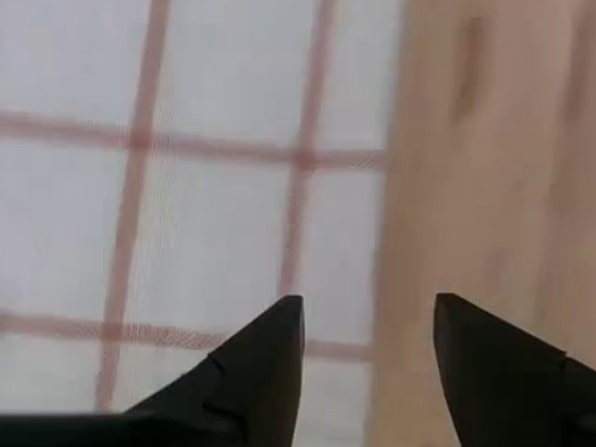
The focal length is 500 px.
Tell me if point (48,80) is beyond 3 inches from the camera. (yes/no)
Yes.
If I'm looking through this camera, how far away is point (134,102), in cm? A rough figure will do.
About 17 centimetres from the camera.
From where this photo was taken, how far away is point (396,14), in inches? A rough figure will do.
7 inches, roughly.
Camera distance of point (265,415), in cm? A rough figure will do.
About 7 centimetres from the camera.
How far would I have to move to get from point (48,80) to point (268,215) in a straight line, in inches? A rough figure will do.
The distance is about 3 inches.
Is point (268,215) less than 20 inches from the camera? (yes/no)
Yes.
